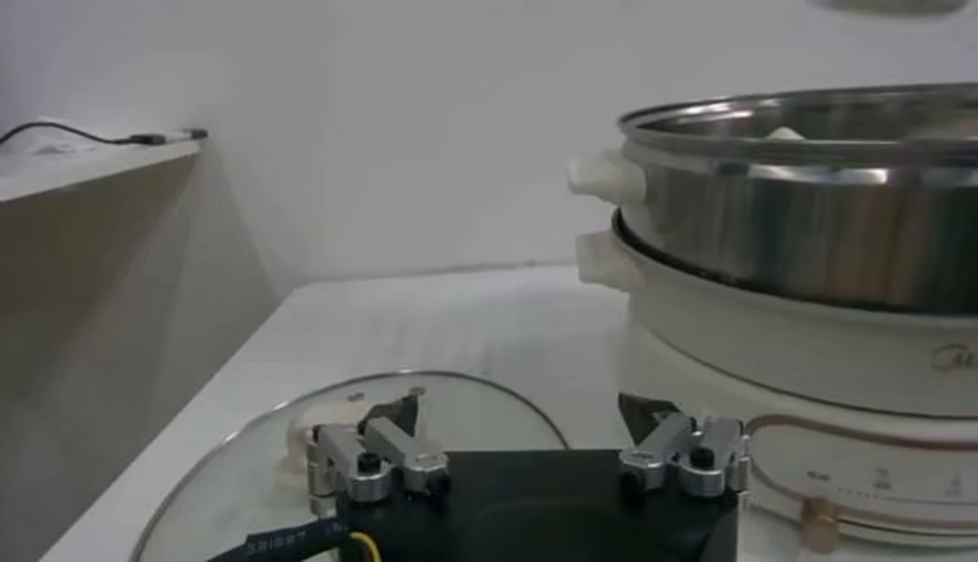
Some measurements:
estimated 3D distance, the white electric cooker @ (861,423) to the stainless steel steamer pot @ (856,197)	0.112m
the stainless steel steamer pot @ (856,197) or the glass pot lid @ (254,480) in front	the stainless steel steamer pot
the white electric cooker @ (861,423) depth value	0.244m
